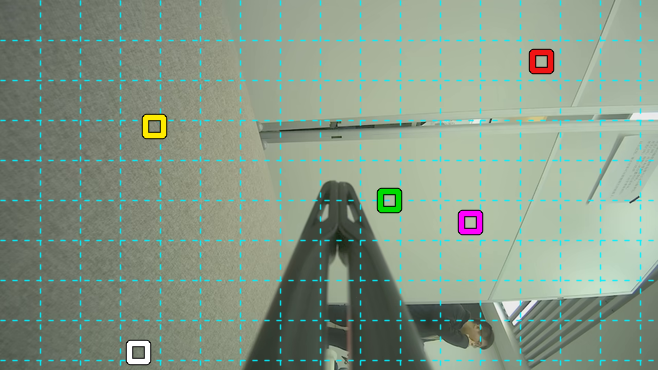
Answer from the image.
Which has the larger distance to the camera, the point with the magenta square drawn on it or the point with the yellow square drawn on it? the point with the magenta square drawn on it
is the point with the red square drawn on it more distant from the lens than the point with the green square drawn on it no
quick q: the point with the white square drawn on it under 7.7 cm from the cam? no
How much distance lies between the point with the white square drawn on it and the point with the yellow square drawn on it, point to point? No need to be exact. ~17 cm
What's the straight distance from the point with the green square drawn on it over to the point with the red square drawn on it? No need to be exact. ~58 cm
